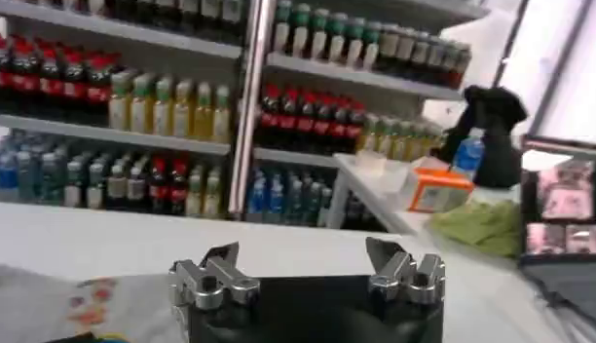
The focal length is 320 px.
<question>Give me the depth of the shirt at <49, 308>.</question>
<answer>1.0 feet</answer>
<question>Is the point at <534, 48> nearer than 10 feet to the camera or not? Answer yes or no.</question>
<answer>yes</answer>
<question>does the point at <11, 321> sit closer to the lens than the point at <191, 24> does
Answer yes or no.</question>
<answer>yes</answer>
<question>camera to the point at <348, 60> longer than camera to the point at <539, 67>? Answer yes or no.</question>
<answer>no</answer>
<question>Estimate the distance that separates the point at <191, 24> and the shirt at <49, 308>.</question>
<answer>3.5 feet</answer>
